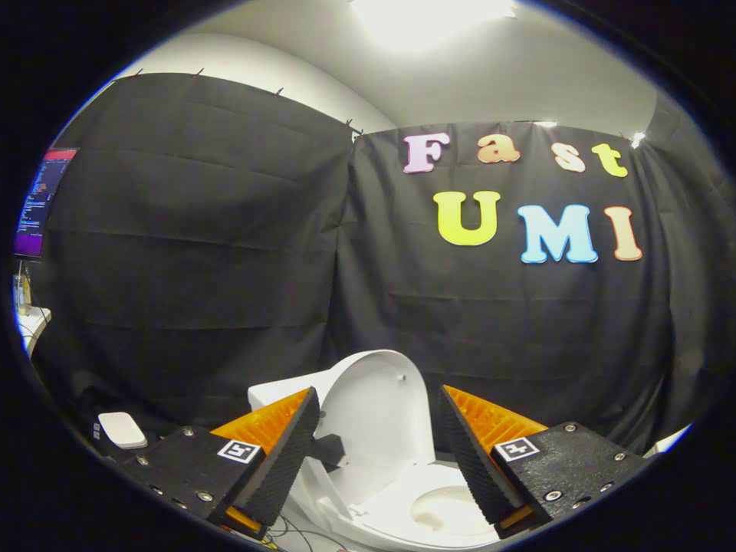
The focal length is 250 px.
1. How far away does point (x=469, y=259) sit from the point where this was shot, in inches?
40.3 inches
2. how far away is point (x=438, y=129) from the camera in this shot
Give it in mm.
1277 millimeters
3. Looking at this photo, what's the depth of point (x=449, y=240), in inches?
42.9 inches
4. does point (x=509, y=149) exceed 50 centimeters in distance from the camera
Yes
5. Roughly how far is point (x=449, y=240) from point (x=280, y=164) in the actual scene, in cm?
94.8 centimeters
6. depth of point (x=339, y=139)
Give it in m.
1.443 meters
